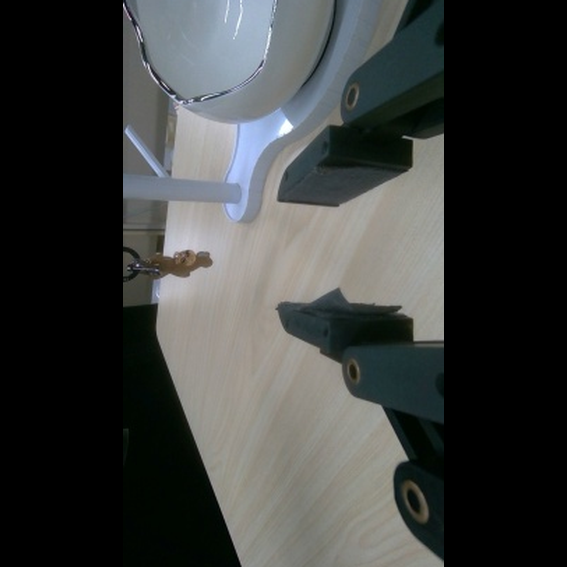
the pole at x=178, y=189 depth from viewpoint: 27.0 centimetres
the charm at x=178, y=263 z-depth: 25.4 centimetres
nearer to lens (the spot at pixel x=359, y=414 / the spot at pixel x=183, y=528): the spot at pixel x=359, y=414
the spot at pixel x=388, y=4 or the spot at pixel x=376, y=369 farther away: the spot at pixel x=388, y=4
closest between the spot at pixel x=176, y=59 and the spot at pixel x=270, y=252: the spot at pixel x=176, y=59
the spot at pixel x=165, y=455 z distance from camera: 76.8 centimetres
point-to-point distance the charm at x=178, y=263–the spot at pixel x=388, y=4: 22.3 centimetres
